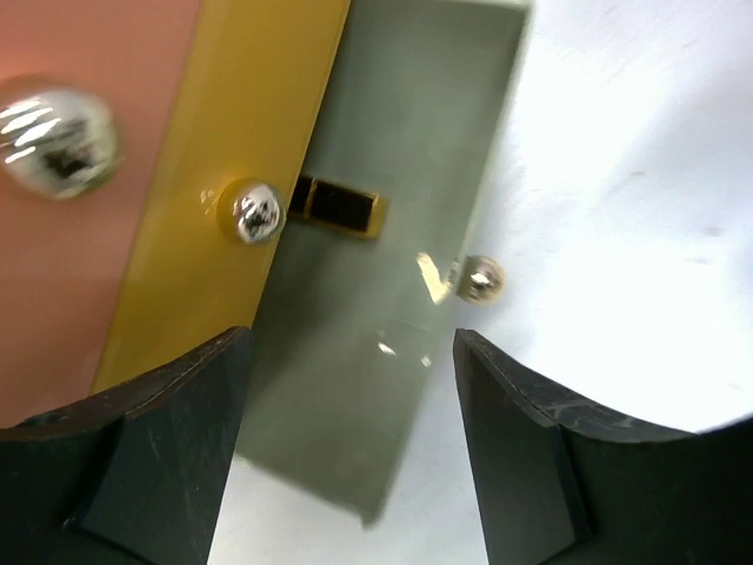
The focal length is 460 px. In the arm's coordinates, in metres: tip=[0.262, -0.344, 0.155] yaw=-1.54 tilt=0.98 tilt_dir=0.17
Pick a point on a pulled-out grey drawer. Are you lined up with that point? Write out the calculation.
Pulled-out grey drawer: pixel (388, 118)
Going straight down, the gripper lands at: (406, 332)
Offset right in the picture ≈ -0.003 m
Offset up in the picture ≈ 0.112 m
Picture right, in the arm's axes = (cos(yaw), sin(yaw)) = (cos(-1.54), sin(-1.54)) = (0.031, -1.000)
Picture up, in the arm's axes = (-sin(yaw), cos(yaw)) = (1.000, 0.031)
Move = offset right × picture right + offset up × picture up = -0.003 × (0.031, -1.000) + 0.112 × (1.000, 0.031) = (0.112, 0.006) m
Target = tip + move = (0.262, -0.344) + (0.112, 0.006) = (0.374, -0.338) m
Distance to move = √(0.112² + 0.006²) = 0.112 m
Lined up (within 0.02 m)? 0.112 ≥ 0.02, so no
